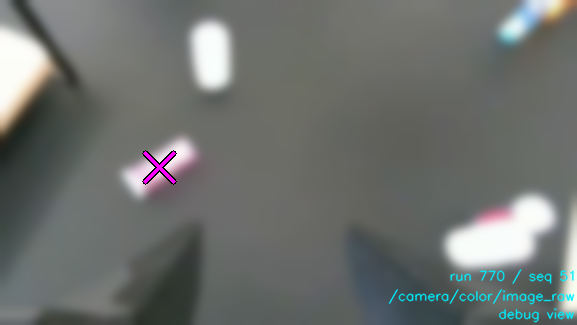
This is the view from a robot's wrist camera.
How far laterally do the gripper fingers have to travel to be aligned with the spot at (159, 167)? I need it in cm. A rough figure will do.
Left 8 centimeters

